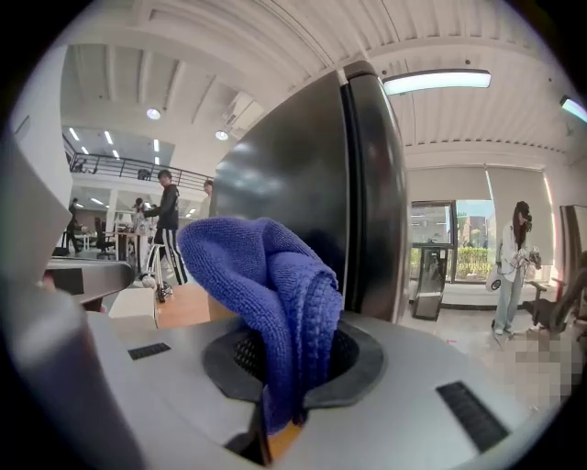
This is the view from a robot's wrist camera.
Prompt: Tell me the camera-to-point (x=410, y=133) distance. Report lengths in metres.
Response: 1.66

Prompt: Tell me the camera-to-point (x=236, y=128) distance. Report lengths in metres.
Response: 4.34

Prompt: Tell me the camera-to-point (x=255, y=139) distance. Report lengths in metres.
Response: 0.20

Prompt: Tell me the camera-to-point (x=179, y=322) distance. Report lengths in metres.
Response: 0.37

